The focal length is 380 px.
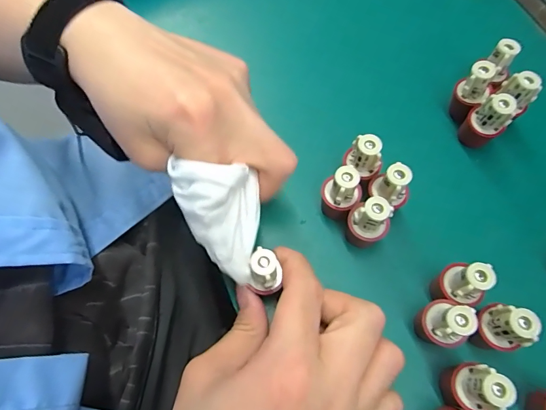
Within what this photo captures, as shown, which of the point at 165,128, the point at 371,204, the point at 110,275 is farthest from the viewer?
the point at 110,275

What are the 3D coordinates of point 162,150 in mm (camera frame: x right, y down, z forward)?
(-57, -28, 198)

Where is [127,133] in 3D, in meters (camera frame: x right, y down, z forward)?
(-0.076, -0.037, 0.198)

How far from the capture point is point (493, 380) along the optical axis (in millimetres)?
172

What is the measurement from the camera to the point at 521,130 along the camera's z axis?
0.270 meters

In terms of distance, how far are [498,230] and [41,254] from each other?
27.1cm

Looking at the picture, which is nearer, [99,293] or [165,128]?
[165,128]

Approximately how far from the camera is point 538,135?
0.268 meters

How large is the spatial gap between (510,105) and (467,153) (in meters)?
0.045

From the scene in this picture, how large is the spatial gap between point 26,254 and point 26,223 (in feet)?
0.055

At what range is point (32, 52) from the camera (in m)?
0.209

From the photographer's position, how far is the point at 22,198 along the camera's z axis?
0.205 m

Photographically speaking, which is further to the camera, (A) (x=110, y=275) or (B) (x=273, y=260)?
(A) (x=110, y=275)

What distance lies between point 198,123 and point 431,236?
0.165 m

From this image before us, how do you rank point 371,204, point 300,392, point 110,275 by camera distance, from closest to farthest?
point 300,392 < point 371,204 < point 110,275

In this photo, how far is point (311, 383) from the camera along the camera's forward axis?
6.19 inches

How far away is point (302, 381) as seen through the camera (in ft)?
0.510

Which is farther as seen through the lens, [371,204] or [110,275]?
[110,275]

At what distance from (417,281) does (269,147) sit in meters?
0.123

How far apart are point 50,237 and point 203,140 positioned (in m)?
0.104

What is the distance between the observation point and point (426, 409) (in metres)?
0.205

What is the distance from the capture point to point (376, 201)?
206mm

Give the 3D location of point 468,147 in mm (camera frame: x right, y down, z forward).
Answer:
(138, -41, 267)
